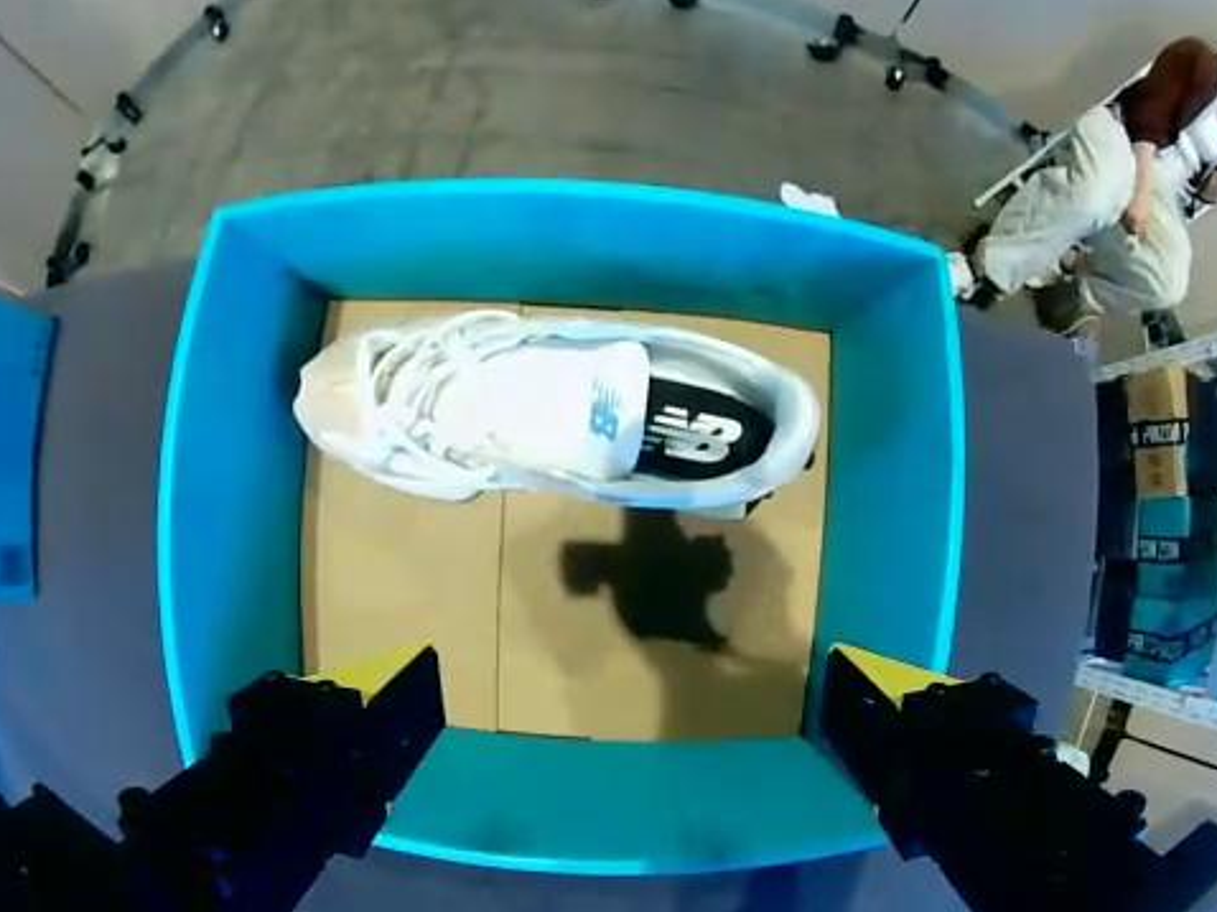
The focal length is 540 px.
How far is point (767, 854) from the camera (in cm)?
19.3
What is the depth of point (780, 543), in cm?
33.9
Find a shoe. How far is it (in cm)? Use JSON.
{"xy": [454, 406], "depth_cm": 23.8}
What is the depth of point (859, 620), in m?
0.28
